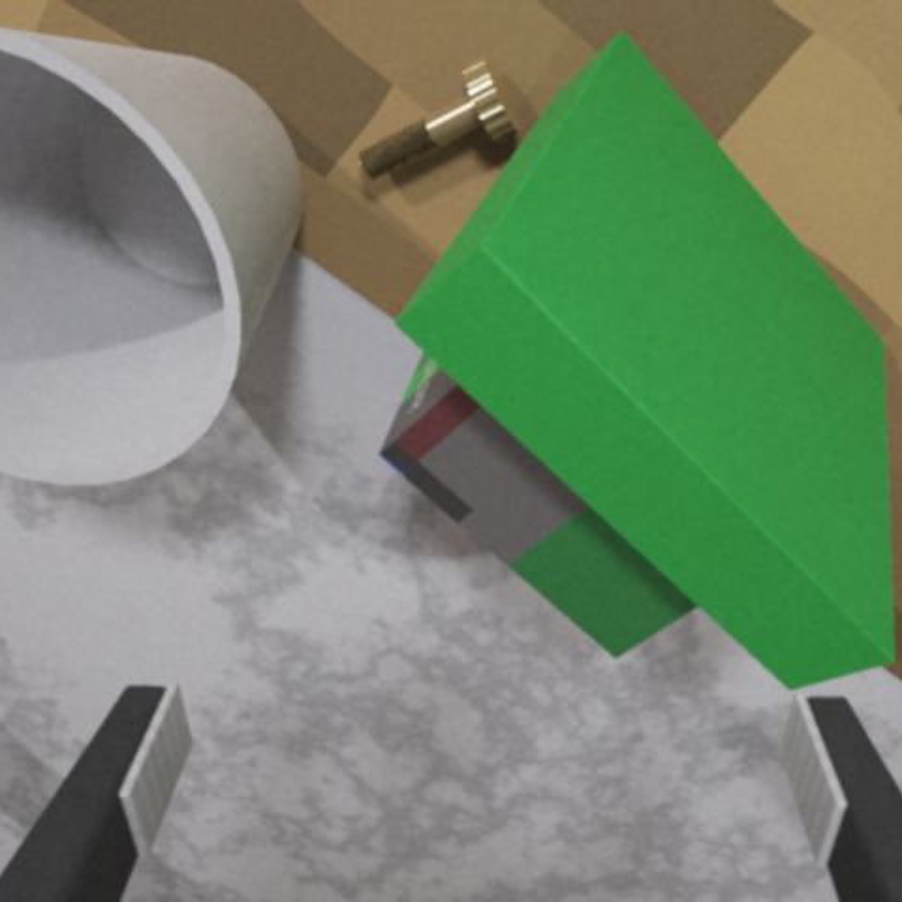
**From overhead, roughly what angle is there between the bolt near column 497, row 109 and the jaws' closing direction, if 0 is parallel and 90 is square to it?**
27 deg

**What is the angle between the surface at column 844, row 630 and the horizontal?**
16 deg

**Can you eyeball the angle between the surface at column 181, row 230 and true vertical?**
90 deg

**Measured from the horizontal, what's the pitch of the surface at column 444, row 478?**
0 deg

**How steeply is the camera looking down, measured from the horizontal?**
59 deg

